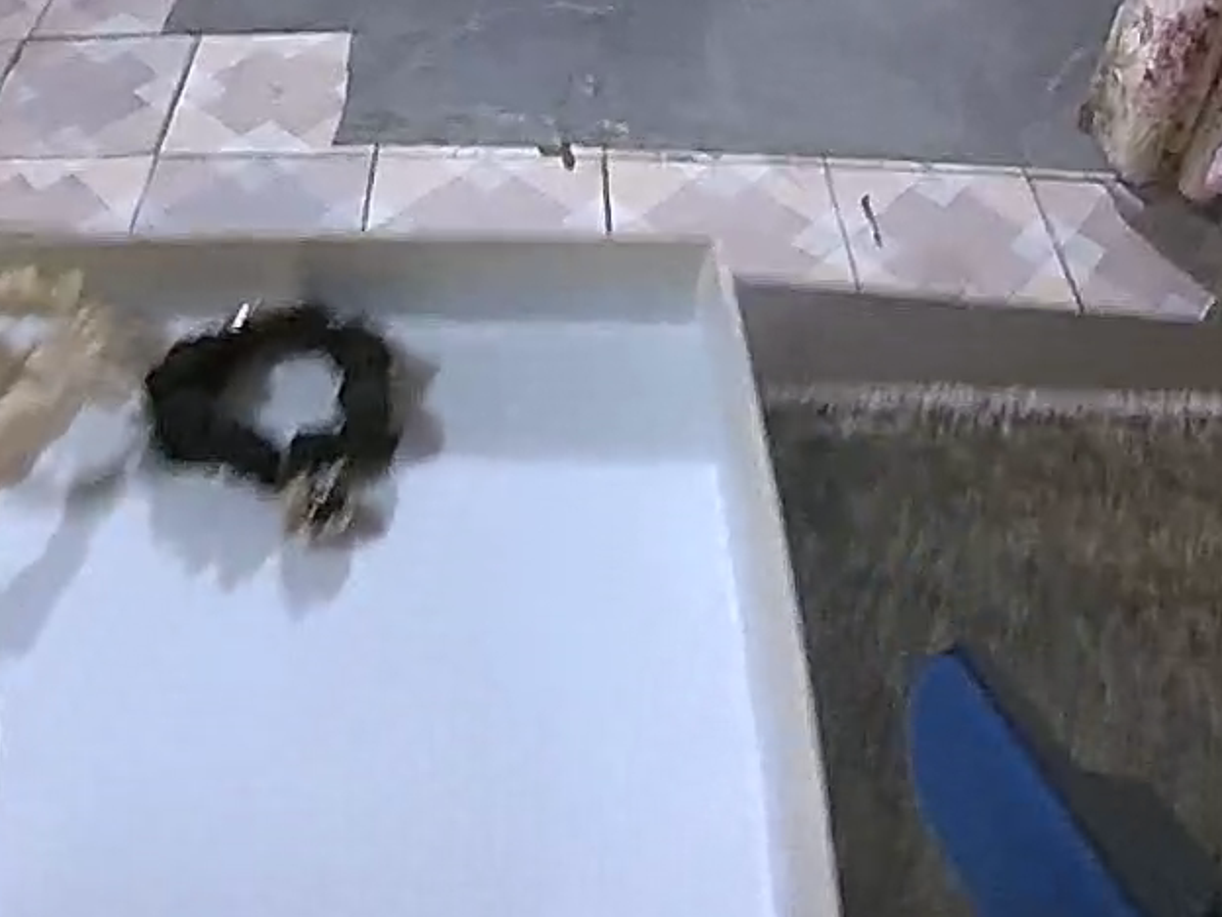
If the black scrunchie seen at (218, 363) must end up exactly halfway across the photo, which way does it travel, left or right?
right

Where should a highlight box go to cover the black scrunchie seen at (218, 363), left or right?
left

